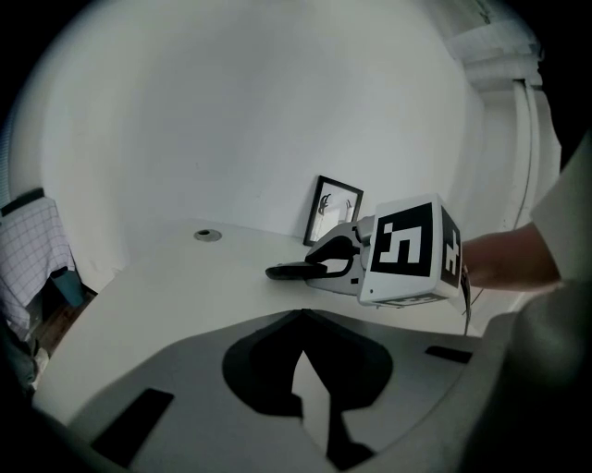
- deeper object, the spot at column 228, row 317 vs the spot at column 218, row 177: The spot at column 218, row 177
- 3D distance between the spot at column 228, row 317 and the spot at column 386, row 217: 8.3 in
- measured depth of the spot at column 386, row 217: 4.5 in
